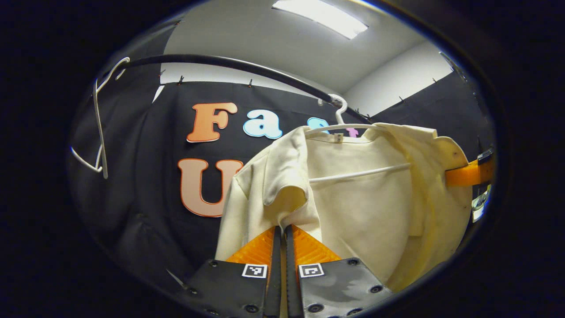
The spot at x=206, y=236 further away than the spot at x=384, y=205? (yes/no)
yes
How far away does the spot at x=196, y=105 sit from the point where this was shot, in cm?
The camera sees the spot at x=196, y=105 at a depth of 66.5 cm.
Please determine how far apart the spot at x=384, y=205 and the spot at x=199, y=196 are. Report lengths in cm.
The distance of the spot at x=384, y=205 from the spot at x=199, y=196 is about 64.1 cm.
